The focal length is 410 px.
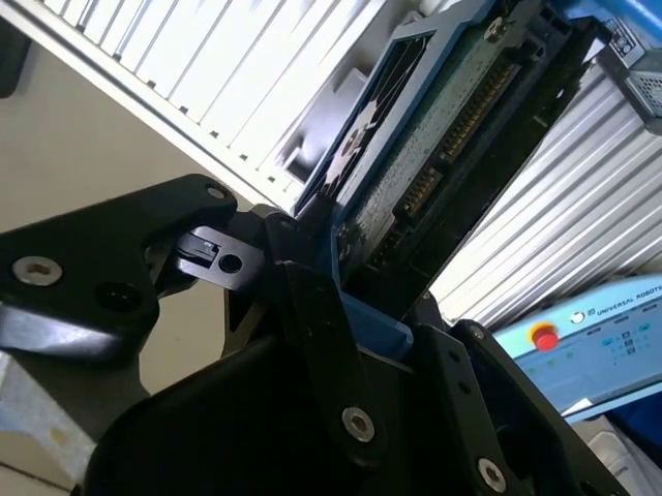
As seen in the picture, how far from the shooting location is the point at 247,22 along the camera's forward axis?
405mm

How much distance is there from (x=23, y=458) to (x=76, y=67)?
7.631ft

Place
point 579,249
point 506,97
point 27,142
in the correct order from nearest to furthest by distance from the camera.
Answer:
point 506,97 → point 579,249 → point 27,142

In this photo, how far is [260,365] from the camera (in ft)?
0.244

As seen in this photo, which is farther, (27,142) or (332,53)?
(27,142)

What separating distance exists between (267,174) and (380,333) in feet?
1.307

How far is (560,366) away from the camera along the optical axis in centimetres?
56.4

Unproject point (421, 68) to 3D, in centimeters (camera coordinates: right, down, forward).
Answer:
(2.9, -5.9, 13.0)

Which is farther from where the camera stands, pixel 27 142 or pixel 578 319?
pixel 27 142

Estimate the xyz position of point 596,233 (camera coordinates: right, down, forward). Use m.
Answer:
(0.335, -0.024, 0.512)

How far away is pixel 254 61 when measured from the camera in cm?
42.2

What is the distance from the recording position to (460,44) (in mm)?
118

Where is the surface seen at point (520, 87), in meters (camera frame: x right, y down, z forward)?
(0.048, -0.042, 0.103)

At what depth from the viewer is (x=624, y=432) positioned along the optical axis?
97.4cm

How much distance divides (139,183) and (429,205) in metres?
1.397

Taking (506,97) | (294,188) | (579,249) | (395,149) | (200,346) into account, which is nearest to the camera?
(506,97)

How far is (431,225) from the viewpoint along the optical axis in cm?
11.2

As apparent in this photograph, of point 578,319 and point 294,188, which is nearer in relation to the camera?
point 294,188

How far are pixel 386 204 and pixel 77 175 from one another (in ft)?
4.867

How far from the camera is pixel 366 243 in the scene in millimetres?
119

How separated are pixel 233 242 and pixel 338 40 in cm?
37.7

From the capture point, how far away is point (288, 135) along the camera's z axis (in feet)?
1.501

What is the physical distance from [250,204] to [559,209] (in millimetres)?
378
